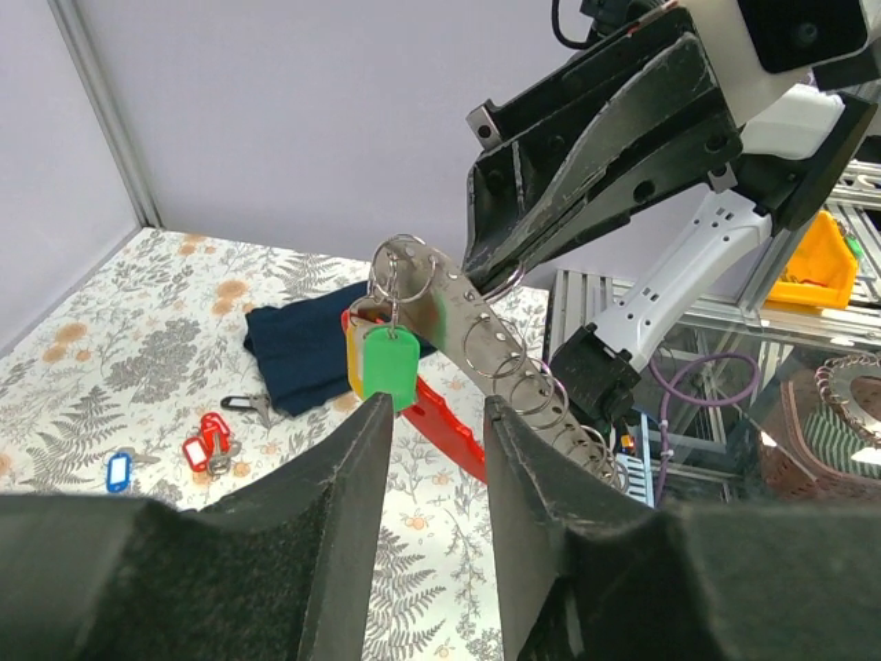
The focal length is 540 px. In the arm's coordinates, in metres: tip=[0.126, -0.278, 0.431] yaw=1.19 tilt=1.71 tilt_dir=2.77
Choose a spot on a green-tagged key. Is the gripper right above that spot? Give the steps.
Green-tagged key: at (390, 369)
Spot straight below the gripper: below the image
Error right in the image ≈ -0.015 m
Error up in the image ≈ 0.046 m
Image right, in the arm's axes = (cos(yaw), sin(yaw)) = (cos(1.19), sin(1.19)) = (0.372, 0.928)
Image up, in the arm's axes = (-sin(yaw), cos(yaw)) = (-0.928, 0.372)
Move = error right · image right + error up · image up = -0.015 · (0.372, 0.928) + 0.046 · (-0.928, 0.372) = (-0.048, 0.003) m
New position = tip + move = (0.126, -0.278) + (-0.048, 0.003) = (0.078, -0.275) m
Length of the move = √((-0.048)² + 0.003²) = 0.048 m
Lined up (within 0.02 m)? 0.048 ≥ 0.02, so no
